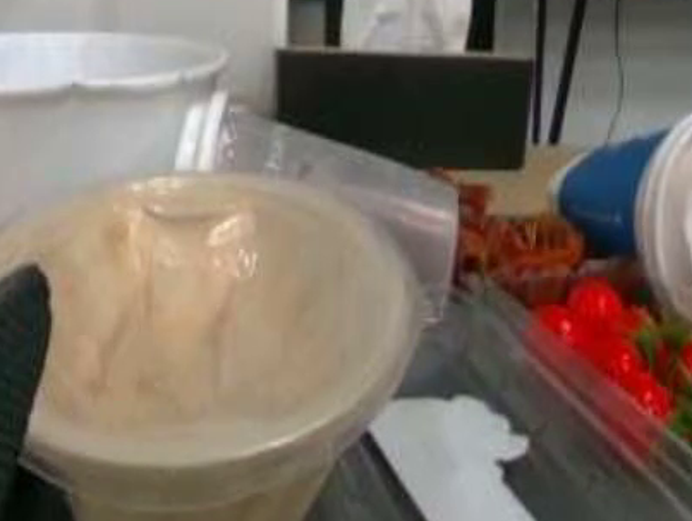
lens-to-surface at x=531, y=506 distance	11.6 inches
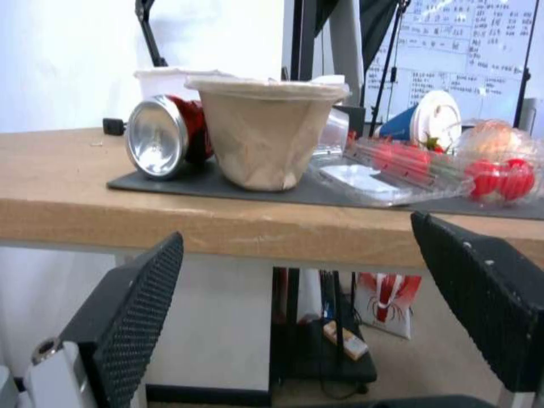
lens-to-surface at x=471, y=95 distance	98.7 inches
